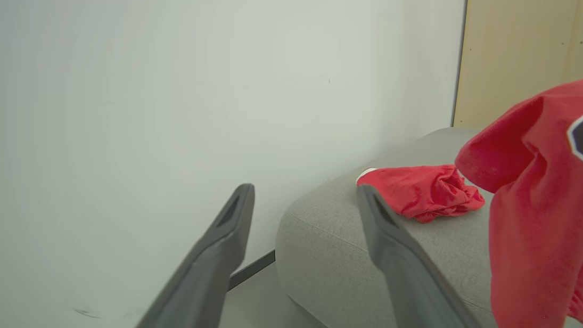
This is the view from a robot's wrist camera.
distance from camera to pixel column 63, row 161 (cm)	55.3
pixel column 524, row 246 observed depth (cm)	17.6
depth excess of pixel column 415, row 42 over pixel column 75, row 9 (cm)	82.5
